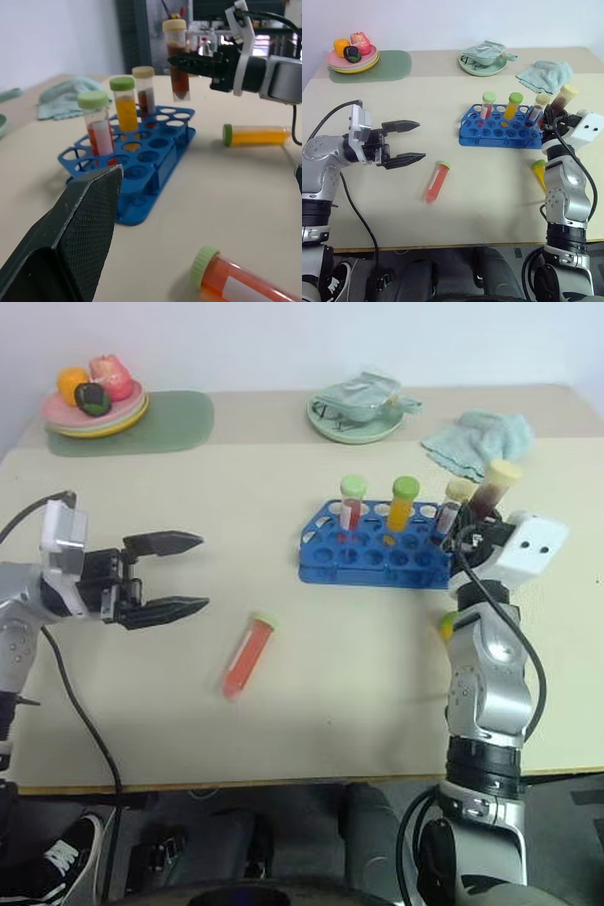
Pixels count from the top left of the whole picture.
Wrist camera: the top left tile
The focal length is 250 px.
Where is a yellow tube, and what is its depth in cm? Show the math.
Position in the image: (262, 134)
Endpoints: (222, 135), (288, 138)
Span in the image = sqrt((288 - 222)**2 + (138 - 135)**2) = 66 px
Actual span ~ 10.8 cm
Distance from the camera = focal length * actual span / span in the image = 250 * 10.8 / 66 = 40.9 cm
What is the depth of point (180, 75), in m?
0.369
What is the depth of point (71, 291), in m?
0.061
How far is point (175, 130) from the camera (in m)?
0.366
